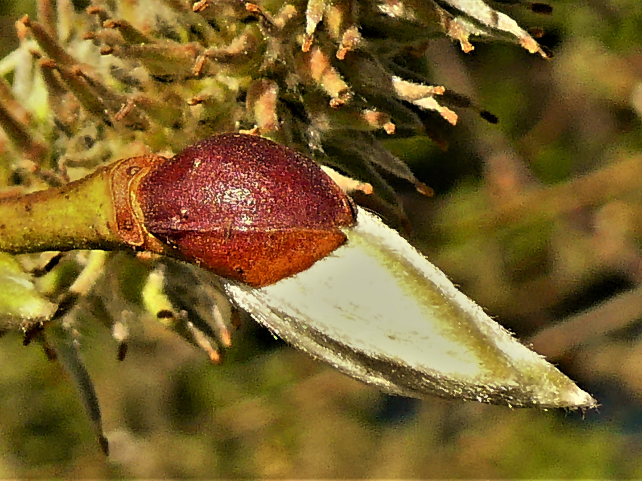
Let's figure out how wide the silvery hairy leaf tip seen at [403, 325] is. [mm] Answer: 4 mm
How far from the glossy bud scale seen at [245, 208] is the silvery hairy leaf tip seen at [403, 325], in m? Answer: roughly 0.005 m
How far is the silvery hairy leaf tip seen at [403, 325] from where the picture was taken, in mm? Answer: Maybe 33 mm.
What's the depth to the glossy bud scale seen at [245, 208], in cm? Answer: That's 3.3 cm.
